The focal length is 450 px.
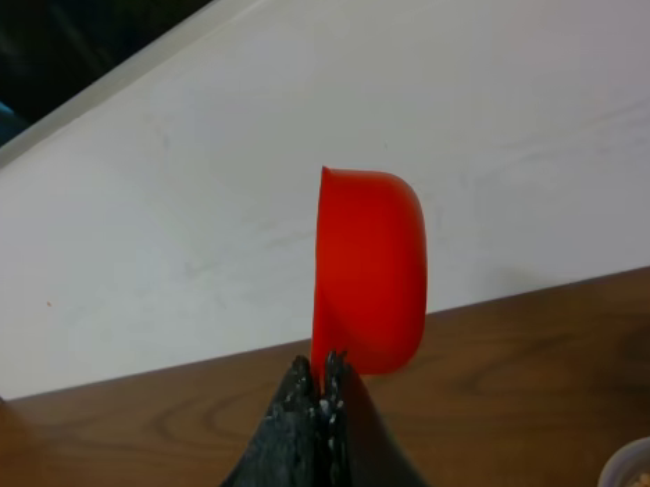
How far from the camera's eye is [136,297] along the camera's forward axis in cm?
60.7

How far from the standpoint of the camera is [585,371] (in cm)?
36.6

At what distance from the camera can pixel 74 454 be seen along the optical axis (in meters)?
0.61

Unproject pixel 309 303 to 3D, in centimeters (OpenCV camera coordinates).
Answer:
(-2.0, 7.2, 54.2)

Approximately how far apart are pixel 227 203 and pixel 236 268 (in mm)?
88

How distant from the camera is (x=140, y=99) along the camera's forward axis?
444 mm

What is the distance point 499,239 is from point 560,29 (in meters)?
0.19

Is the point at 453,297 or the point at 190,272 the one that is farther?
the point at 190,272

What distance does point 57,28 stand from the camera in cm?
63.1

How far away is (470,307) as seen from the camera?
19.23 inches

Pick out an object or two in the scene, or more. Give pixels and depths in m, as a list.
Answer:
- white wall [427, 121]: 0.397 m

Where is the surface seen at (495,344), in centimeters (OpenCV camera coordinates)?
(16.1, 9.6, 43.1)

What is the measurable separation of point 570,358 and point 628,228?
0.431 feet

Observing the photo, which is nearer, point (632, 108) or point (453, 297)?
point (632, 108)

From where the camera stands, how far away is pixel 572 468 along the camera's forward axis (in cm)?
31.2

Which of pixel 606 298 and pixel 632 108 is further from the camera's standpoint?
pixel 606 298

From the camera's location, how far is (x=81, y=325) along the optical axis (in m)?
0.67

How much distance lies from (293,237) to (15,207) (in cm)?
37.6
